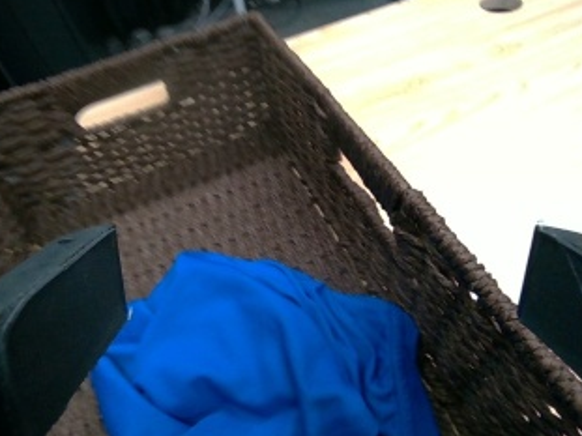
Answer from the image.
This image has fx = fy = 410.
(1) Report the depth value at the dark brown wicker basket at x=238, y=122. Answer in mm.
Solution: 396mm
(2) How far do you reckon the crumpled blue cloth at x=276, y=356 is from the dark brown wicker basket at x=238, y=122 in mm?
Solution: 250mm
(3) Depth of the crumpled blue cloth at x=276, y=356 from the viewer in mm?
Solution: 213mm
